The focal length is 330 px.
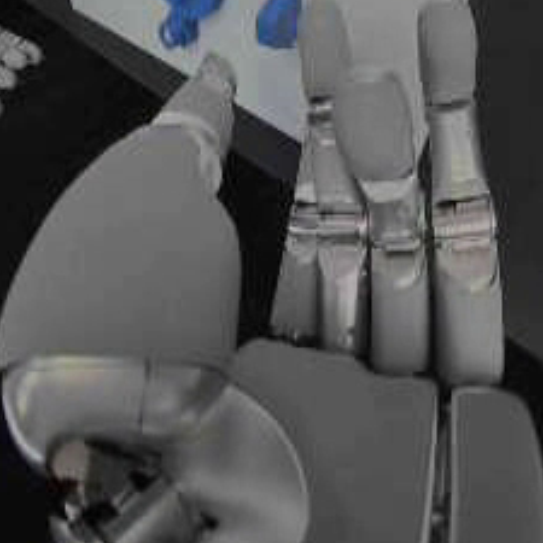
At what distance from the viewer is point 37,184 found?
0.65 meters

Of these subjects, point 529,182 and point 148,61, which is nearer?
point 529,182

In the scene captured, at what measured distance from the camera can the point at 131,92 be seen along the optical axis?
74.3cm

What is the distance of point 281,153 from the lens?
0.22 meters

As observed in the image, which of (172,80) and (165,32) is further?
(172,80)

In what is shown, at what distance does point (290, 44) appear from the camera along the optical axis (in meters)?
0.13

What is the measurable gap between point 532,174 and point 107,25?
1.104 feet

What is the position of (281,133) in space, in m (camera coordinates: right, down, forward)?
(0.006, -0.071, 0.204)

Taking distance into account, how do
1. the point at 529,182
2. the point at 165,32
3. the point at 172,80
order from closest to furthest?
the point at 529,182 < the point at 165,32 < the point at 172,80

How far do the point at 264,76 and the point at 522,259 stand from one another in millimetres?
165

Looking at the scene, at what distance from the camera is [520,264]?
5.78 inches

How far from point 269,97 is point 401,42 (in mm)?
86

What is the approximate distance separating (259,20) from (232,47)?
59 millimetres

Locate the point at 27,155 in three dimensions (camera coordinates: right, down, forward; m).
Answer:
(-0.632, -0.200, 0.678)

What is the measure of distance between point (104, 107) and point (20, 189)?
279 mm

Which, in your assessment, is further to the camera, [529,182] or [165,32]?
[165,32]

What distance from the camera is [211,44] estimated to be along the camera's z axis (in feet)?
0.59

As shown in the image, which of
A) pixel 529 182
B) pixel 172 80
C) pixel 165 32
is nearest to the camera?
pixel 529 182

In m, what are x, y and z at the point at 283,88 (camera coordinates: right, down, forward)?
(0.007, -0.080, 0.166)

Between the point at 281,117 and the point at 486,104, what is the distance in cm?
11.2

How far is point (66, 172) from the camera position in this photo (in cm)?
66.1

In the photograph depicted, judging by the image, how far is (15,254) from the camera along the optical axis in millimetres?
577

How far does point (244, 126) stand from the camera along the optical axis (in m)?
0.22
